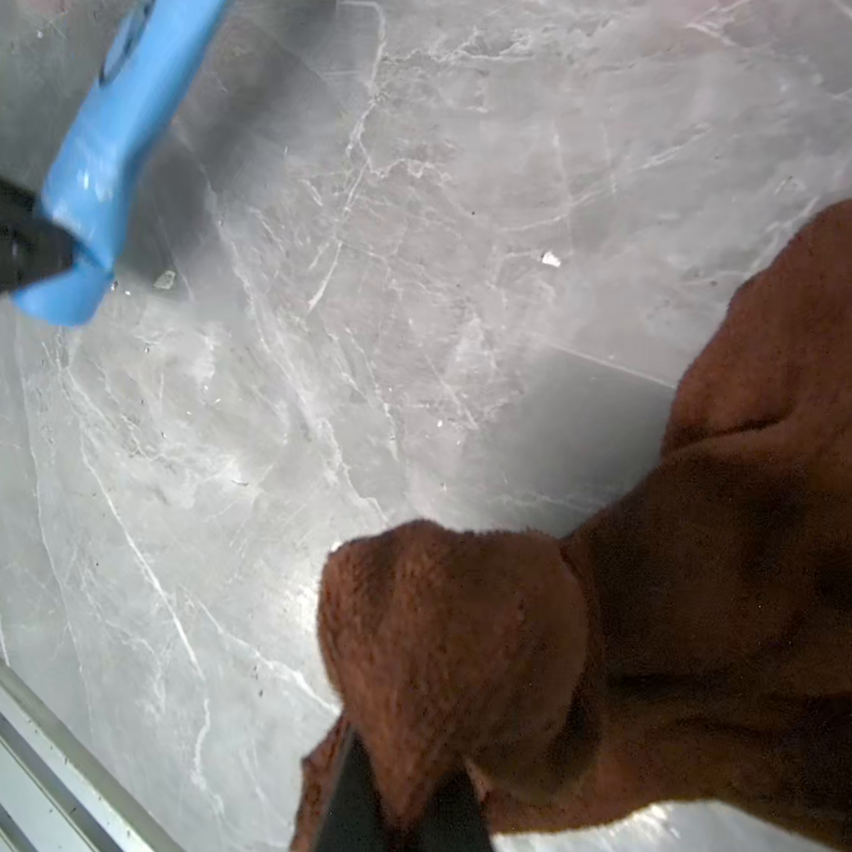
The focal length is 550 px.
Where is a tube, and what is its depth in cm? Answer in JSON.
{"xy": [137, 96], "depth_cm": 17.9}
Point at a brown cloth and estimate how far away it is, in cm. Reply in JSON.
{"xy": [809, 565], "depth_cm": 12.3}
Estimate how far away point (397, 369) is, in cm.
19.5
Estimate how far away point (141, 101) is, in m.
0.18
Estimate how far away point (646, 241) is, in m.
0.16
